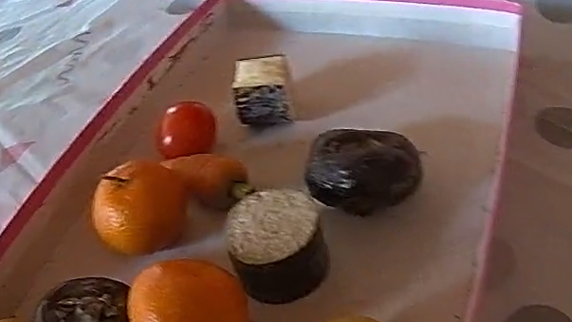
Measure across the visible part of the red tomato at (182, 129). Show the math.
Physical size ~ 2.9 cm
Edge pixels: (157, 134), (217, 123)
Size in pixels = sqrt((217 - 157)**2 + (134 - 123)**2) = 61 px
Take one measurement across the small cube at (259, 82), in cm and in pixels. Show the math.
Physical size ~ 3.5 cm
Edge pixels: (257, 57), (265, 129)
Size in pixels = sqrt((265 - 257)**2 + (129 - 57)**2) = 72 px
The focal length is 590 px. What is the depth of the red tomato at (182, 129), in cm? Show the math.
Depth = focal length * physical size / size in pixels = 590 * 2.9 / 61 = 28.0 cm
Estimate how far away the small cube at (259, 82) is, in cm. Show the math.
Depth = focal length * physical size / size in pixels = 590 * 3.5 / 72 = 28.7 cm
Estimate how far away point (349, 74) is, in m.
0.311
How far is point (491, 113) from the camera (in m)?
0.277
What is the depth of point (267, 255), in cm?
19.9
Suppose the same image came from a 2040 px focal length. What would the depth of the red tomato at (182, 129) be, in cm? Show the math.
Depth = focal length * physical size / size in pixels = 2040 * 2.9 / 61 = 97.0 cm
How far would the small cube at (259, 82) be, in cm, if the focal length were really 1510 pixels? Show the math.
Depth = focal length * physical size / size in pixels = 1510 * 3.5 / 72 = 73.4 cm
